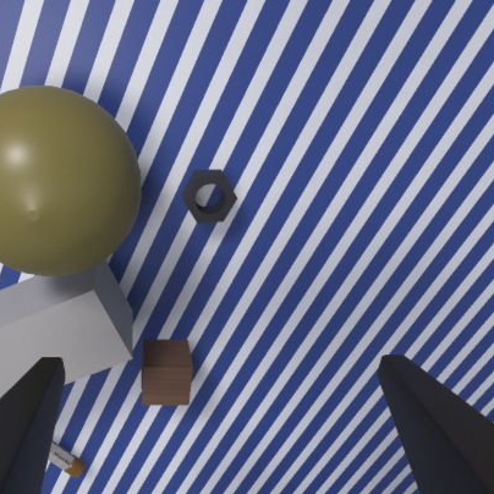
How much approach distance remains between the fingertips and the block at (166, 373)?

6cm

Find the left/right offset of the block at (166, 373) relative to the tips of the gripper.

left: 2cm

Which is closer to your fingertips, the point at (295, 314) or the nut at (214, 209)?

the nut at (214, 209)

